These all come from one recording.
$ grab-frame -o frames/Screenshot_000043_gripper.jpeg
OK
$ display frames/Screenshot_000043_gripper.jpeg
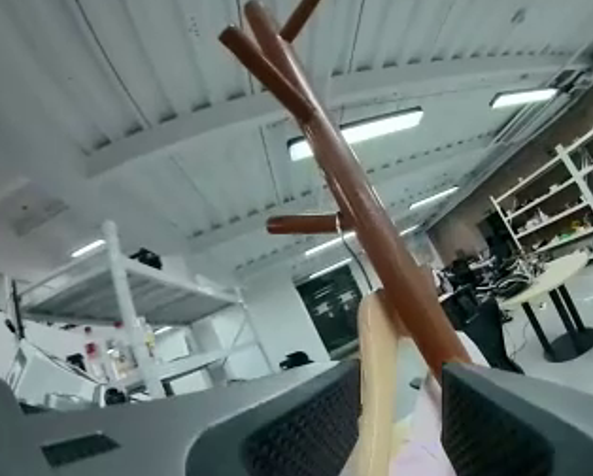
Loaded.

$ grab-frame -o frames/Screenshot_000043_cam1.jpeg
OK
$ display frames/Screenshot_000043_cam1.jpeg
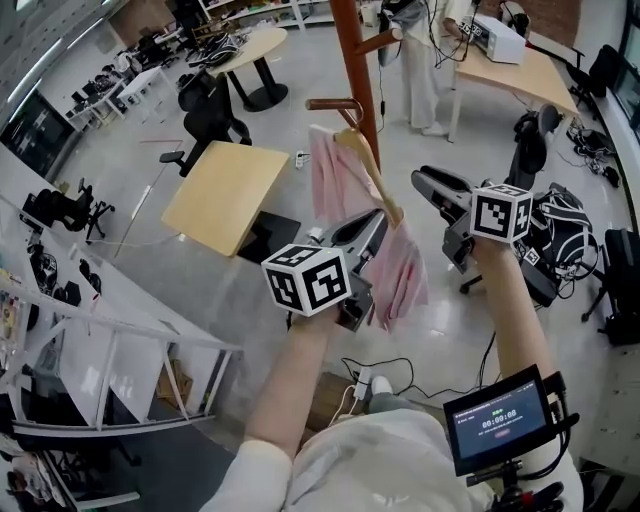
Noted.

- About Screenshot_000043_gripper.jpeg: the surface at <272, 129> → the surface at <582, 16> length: 3.56 meters.
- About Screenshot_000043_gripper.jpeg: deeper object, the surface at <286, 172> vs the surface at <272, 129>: The surface at <286, 172>.
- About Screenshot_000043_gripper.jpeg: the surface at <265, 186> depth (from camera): 3.25 meters.
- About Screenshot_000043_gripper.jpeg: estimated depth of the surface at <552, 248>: 3.70 meters.
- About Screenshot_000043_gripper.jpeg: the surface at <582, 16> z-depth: 1.51 meters.
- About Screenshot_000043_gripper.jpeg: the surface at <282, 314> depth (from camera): 5.11 meters.
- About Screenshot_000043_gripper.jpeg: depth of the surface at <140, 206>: 2.69 meters.
